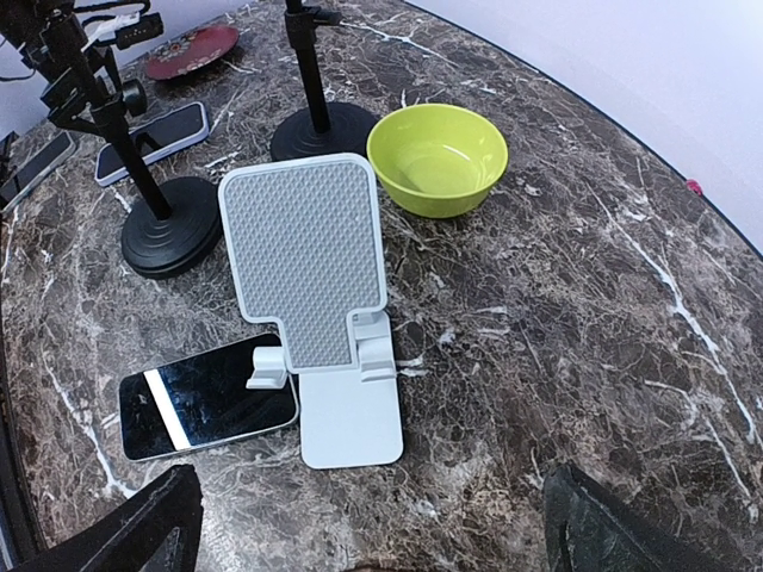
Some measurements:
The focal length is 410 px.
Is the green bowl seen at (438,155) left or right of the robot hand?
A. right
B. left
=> A.
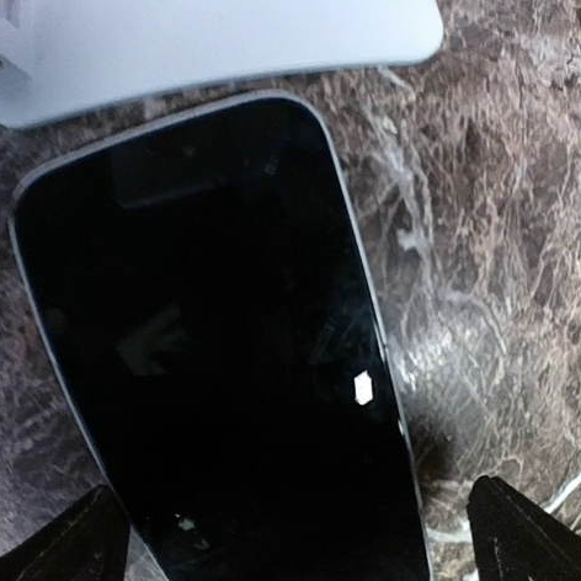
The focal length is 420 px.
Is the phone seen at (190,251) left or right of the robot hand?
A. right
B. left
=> B.
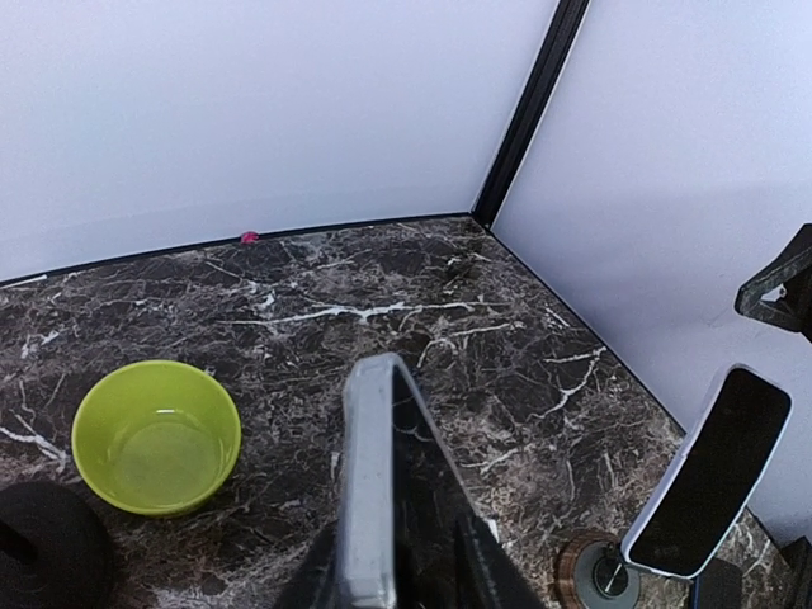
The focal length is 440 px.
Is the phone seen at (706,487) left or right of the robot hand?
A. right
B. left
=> A.
